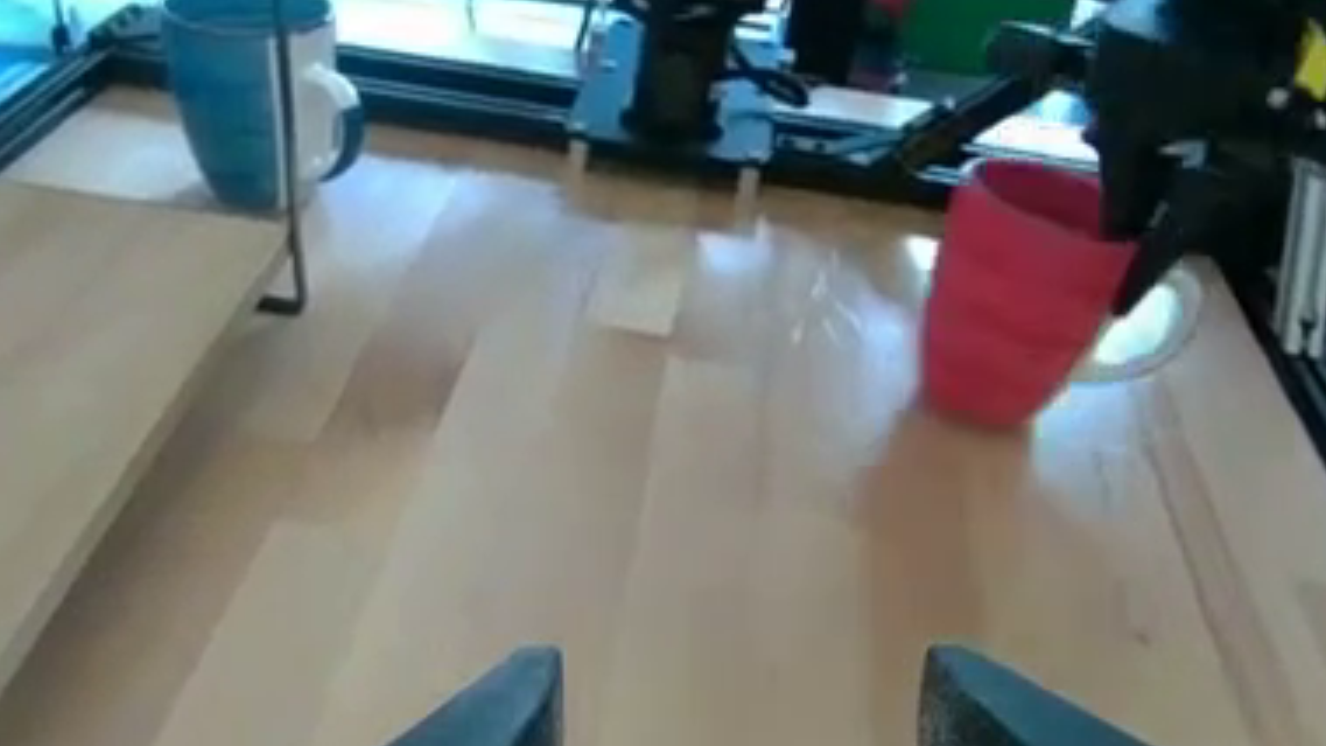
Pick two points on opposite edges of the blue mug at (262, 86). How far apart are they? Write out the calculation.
Physical size ≈ 8.3 cm
Endpoints: (181, 110), (333, 66)
Size in the image = sqrt((333 - 181)^2 + (110 - 66)^2) = 158 px
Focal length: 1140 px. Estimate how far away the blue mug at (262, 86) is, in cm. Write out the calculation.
Depth = focal length * physical size / size in the image = 1140 * 8.3 / 158 = 59.9 cm
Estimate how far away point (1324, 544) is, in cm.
51.2
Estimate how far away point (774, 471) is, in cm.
50.6
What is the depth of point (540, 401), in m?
0.525
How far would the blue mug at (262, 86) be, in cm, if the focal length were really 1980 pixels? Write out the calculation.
Depth = focal length * physical size / size in the image = 1980 * 8.3 / 158 = 104.0 cm
